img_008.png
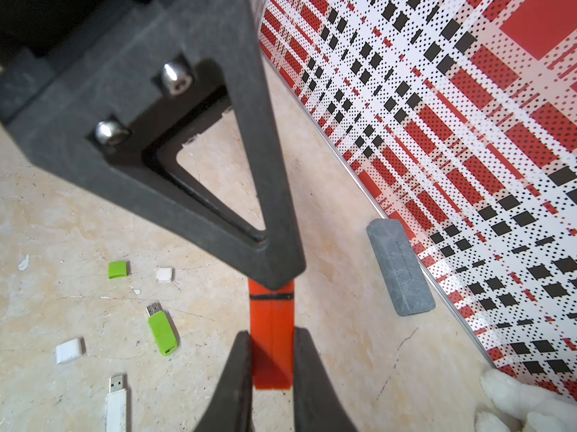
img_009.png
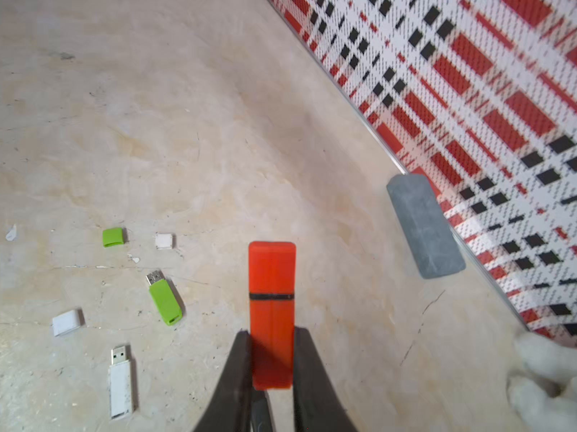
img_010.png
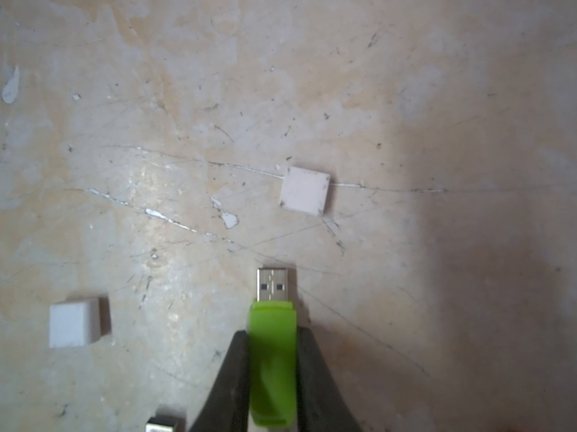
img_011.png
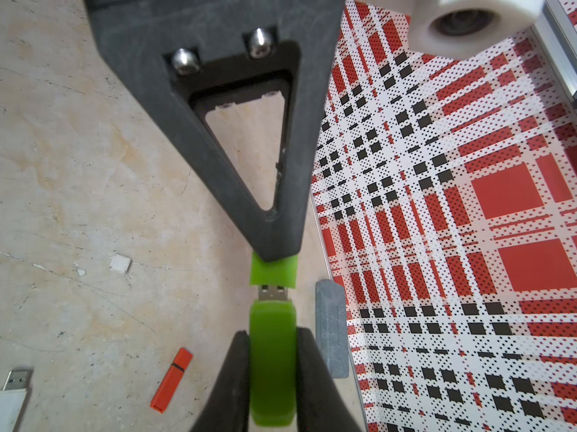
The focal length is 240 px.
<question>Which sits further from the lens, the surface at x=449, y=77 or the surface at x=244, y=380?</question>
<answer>surface at x=449, y=77</answer>
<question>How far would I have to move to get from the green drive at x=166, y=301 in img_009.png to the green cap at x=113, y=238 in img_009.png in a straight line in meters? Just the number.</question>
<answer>0.088</answer>
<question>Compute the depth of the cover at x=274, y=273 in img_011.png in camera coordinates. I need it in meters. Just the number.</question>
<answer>0.092</answer>
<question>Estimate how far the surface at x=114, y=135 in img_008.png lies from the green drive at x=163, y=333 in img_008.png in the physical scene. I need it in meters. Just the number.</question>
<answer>0.273</answer>
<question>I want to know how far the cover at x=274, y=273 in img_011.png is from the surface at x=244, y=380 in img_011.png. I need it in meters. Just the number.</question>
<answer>0.033</answer>
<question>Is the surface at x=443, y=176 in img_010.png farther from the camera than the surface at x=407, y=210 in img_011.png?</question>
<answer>No</answer>
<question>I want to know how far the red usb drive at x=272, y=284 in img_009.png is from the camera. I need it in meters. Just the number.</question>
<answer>0.088</answer>
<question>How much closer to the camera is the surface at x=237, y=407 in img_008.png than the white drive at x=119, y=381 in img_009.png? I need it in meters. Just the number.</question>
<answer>0.146</answer>
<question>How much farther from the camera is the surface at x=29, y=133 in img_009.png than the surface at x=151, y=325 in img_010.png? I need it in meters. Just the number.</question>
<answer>0.166</answer>
